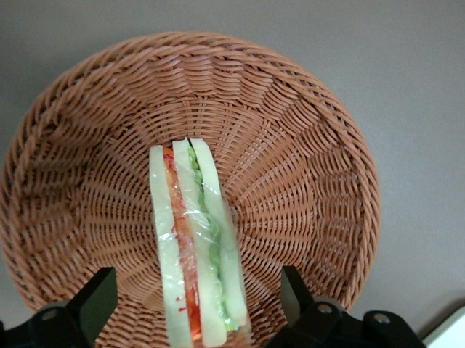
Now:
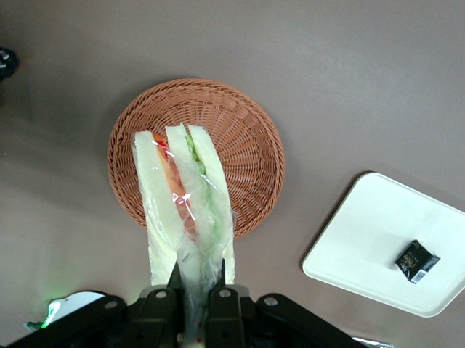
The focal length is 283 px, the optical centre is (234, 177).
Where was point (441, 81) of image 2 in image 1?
out of view
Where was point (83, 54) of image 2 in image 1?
out of view
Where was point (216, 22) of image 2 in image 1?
out of view
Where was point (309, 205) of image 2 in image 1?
hidden
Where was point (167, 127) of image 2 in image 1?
moved
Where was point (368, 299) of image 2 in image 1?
out of view
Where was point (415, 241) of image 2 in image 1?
out of view
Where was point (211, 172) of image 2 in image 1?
moved
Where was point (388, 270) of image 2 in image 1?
out of view
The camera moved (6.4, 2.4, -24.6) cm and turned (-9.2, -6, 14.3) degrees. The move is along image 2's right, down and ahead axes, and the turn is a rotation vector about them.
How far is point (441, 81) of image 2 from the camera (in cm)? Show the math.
In image 1: out of view, so can't triangulate
Depth ≈ 47.6 cm
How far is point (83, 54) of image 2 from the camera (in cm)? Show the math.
In image 1: out of view, so can't triangulate
Depth ≈ 44.7 cm
